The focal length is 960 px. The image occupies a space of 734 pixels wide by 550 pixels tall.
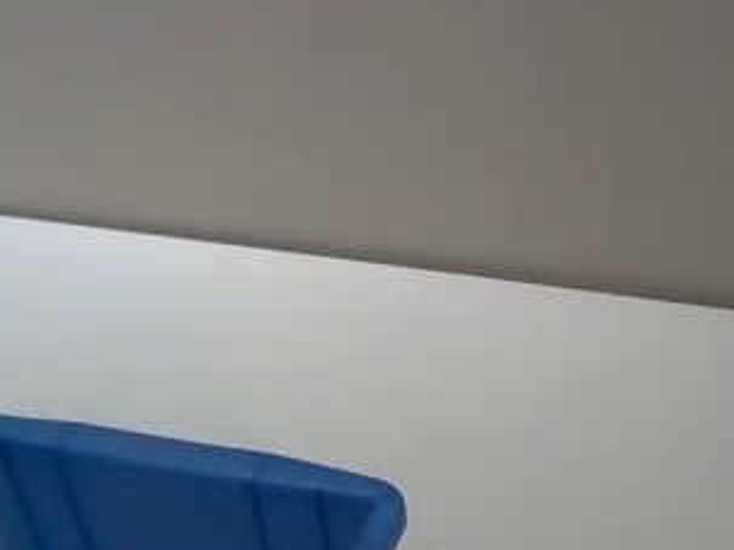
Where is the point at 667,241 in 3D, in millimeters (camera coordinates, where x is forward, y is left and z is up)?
(494, -159, 18)

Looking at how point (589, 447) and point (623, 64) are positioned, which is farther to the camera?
point (623, 64)

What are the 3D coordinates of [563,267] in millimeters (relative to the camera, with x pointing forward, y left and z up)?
(526, -110, 4)

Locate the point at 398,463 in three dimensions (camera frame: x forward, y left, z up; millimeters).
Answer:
(415, -14, -83)

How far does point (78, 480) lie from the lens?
13.23 inches

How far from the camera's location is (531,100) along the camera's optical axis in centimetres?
48.6

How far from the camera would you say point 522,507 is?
0.385 m

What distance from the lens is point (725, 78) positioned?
44.3 cm

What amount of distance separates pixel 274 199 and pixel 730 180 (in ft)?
0.842

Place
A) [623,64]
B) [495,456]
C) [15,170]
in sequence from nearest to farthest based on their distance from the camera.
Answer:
[495,456]
[623,64]
[15,170]

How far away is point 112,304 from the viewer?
543 mm

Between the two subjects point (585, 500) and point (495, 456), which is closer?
point (585, 500)

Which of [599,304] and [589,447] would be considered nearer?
[589,447]

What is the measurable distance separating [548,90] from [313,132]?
134 millimetres

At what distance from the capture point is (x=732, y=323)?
0.469 meters

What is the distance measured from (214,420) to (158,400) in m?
0.034

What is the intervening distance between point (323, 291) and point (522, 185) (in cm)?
12.3

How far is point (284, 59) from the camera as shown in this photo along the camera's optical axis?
52.4 cm

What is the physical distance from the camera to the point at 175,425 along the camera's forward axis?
45.3cm

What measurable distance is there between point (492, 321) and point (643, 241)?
91 millimetres

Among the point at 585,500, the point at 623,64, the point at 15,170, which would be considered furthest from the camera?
the point at 15,170

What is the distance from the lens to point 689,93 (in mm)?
454

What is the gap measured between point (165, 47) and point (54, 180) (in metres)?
0.130
